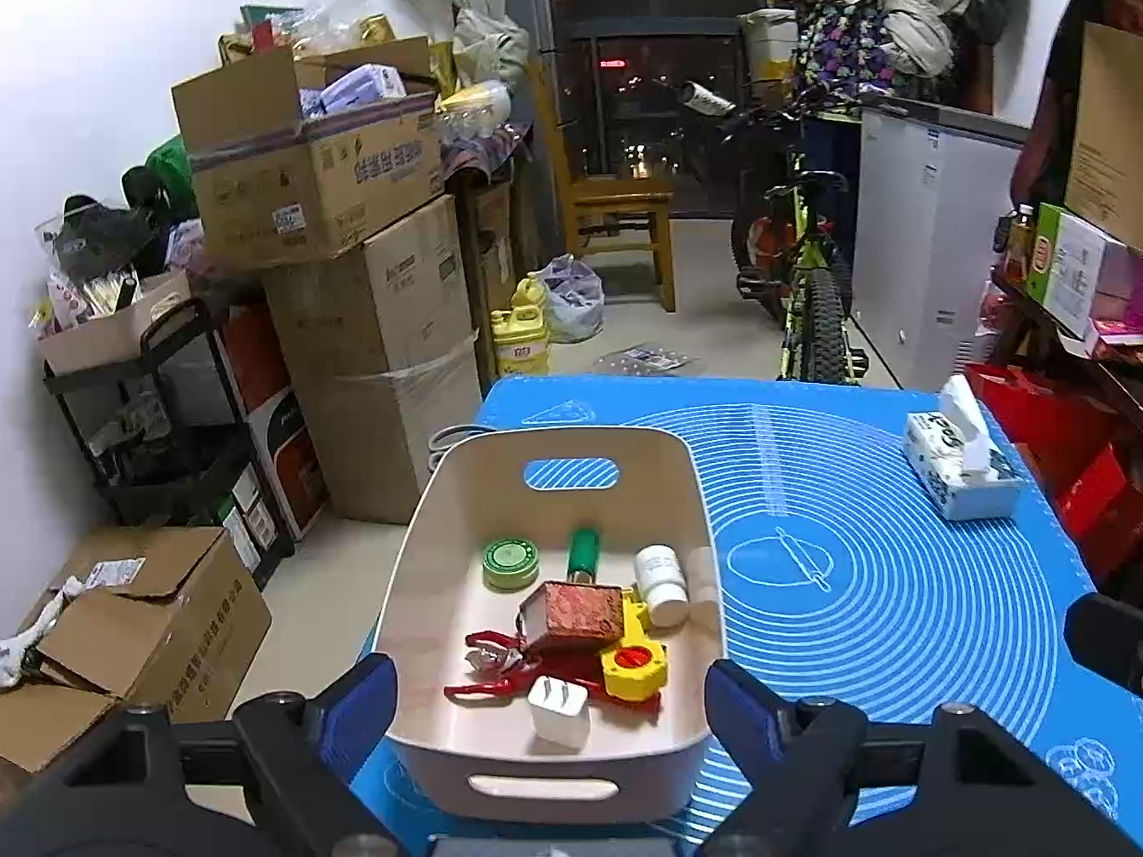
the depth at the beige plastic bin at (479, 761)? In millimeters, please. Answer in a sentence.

From where the picture was taken, the beige plastic bin at (479, 761) is about 307 millimeters away.

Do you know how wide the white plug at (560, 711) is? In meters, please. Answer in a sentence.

To grasp the white plug at (560, 711), the gripper must open about 0.043 meters.

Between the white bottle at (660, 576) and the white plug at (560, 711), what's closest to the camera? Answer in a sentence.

Comparing the white bottle at (660, 576) and the white plug at (560, 711), the smaller distance from the camera belongs to the white plug.

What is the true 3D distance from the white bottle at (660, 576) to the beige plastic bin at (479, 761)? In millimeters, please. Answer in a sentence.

As the crow flies, the white bottle at (660, 576) to the beige plastic bin at (479, 761) is 234 millimeters.

